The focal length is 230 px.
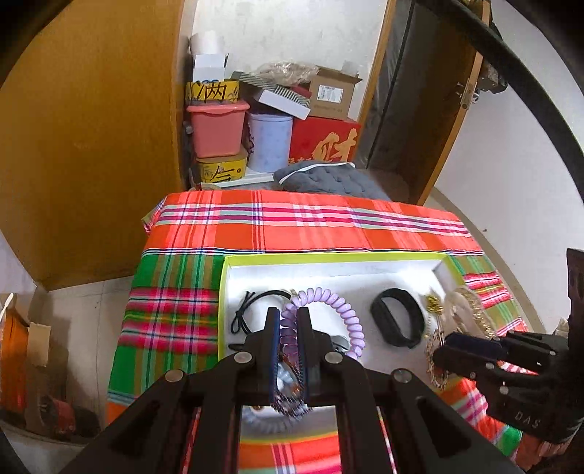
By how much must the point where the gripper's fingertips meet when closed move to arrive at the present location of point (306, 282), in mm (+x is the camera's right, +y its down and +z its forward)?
(17, -7, 92)

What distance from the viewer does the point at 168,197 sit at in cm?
29.4

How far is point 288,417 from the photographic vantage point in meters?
0.130

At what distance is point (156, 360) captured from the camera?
0.145 metres

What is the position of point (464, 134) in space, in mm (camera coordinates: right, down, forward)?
(1436, -983, 1212)

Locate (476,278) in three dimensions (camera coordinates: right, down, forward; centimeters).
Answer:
(31.2, 3.9, 27.6)

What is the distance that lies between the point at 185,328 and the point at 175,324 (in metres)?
0.011

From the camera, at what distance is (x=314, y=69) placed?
662 mm

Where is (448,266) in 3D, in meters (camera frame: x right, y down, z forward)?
(0.213, 0.016, 0.245)

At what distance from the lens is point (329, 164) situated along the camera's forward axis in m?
0.908

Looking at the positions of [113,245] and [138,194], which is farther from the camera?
[113,245]

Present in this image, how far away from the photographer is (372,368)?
0.169 meters

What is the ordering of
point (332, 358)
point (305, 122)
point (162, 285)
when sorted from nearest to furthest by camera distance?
point (332, 358)
point (162, 285)
point (305, 122)

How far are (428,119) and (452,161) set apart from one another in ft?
1.361

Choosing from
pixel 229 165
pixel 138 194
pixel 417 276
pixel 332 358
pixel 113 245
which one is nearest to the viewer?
pixel 332 358

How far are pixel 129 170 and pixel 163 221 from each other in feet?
1.177

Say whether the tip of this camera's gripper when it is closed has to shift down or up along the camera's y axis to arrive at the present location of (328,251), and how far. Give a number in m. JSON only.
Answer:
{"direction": "up", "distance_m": 0.039}

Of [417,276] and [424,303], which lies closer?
[424,303]

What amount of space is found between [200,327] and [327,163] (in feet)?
2.971

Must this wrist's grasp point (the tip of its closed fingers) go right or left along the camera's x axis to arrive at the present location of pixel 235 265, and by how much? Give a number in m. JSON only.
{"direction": "left", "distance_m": 0.048}

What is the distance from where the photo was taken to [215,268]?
0.219 m

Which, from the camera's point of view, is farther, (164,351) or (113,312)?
(113,312)

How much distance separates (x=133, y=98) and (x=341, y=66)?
0.895 m

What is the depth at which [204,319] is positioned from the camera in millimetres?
181

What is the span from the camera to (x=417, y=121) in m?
1.441

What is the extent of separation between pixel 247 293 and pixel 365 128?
1742 mm

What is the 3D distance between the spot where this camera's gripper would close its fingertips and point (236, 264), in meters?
0.087
